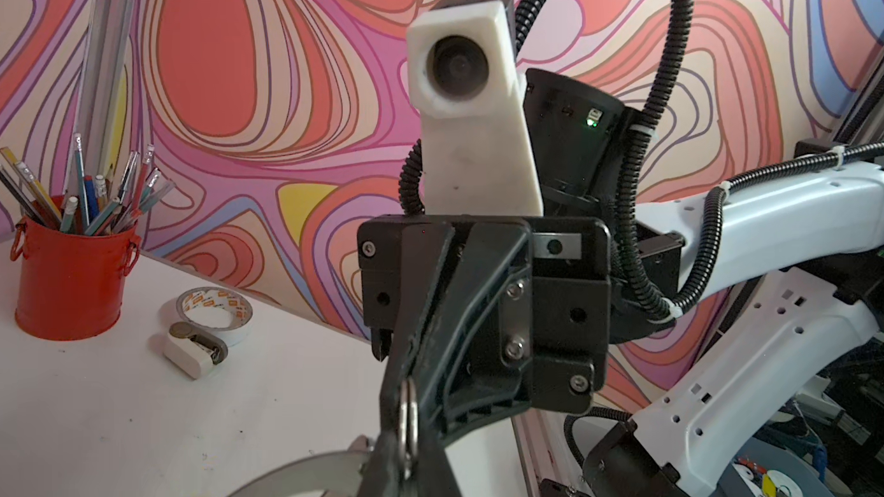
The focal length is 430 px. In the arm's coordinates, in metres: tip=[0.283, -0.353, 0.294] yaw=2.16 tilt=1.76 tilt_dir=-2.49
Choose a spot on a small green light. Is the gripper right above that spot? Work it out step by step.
Small green light: pixel (593, 118)
Spot straight below the gripper: below the picture
Gap right in the picture ≈ 0.071 m
Gap up in the picture ≈ 0.145 m
Picture right, in the arm's axes = (cos(yaw), sin(yaw)) = (cos(2.16), sin(2.16)) = (-0.556, 0.831)
Picture up, in the arm's axes = (-sin(yaw), cos(yaw)) = (-0.831, -0.556)
Move = gap right · picture right + gap up · picture up = 0.071 · (-0.556, 0.831) + 0.145 · (-0.831, -0.556) = (-0.160, -0.022) m
New position = tip + move = (0.283, -0.353) + (-0.160, -0.022) = (0.123, -0.375) m
Distance to move = √((-0.160)² + (-0.022)²) = 0.162 m
Lined up (within 0.02 m)? 0.162 ≥ 0.02, so no
